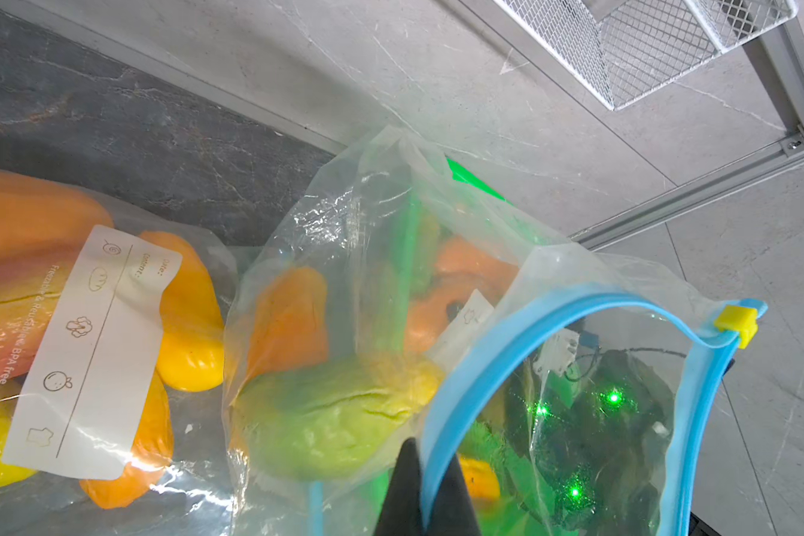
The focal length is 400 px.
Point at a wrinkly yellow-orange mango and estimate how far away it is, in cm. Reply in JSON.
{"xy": [189, 365], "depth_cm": 28.4}
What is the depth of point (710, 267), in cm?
67.9
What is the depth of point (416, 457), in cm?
8.4
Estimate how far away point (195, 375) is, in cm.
29.0
